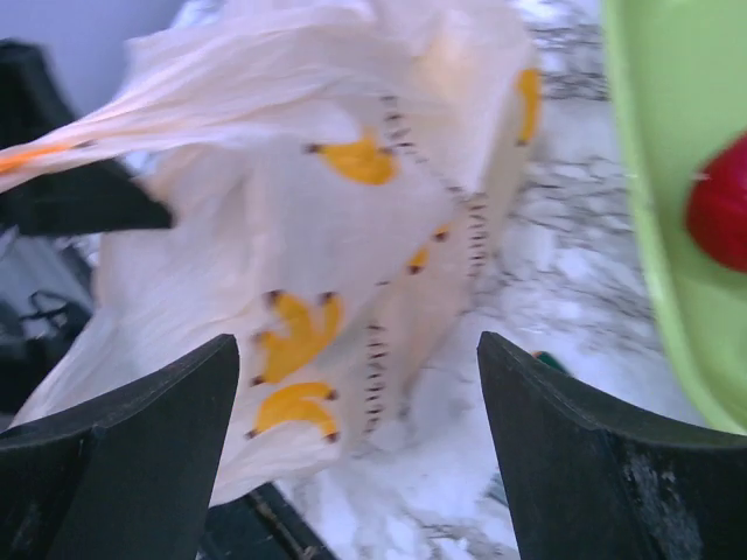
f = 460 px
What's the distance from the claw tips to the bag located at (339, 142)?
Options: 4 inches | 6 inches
4 inches
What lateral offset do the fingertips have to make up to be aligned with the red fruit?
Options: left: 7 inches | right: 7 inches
right: 7 inches
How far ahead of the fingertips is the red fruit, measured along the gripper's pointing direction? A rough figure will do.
4 inches
